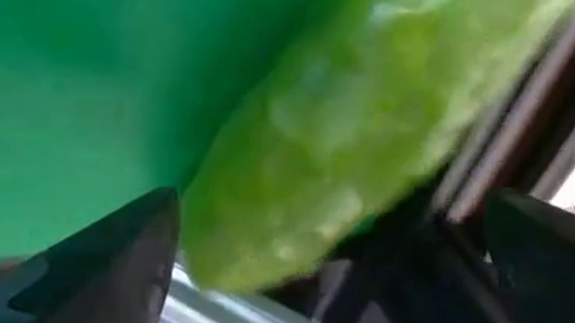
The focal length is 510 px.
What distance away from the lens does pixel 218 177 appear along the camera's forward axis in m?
0.139

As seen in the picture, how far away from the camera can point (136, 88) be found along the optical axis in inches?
5.24

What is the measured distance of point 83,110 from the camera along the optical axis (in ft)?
0.433

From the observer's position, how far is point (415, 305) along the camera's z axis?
0.572 feet

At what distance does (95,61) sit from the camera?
0.407 feet

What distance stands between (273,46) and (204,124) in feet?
0.101

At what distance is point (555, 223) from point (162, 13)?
0.097 metres

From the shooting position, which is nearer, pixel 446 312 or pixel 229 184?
pixel 229 184

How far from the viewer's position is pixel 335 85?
0.393 ft

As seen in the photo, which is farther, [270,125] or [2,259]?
[2,259]

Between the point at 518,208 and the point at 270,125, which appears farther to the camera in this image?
the point at 270,125

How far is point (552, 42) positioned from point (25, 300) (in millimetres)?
165

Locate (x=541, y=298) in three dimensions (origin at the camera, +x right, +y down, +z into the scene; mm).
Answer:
(44, 24, 88)

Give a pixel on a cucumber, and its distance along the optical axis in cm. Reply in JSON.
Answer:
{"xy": [407, 69], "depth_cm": 11.5}

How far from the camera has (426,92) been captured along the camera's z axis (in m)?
0.118

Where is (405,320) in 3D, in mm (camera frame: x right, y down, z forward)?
(40, 53, 174)

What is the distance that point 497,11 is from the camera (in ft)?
0.362

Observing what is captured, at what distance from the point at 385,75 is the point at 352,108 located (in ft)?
0.036
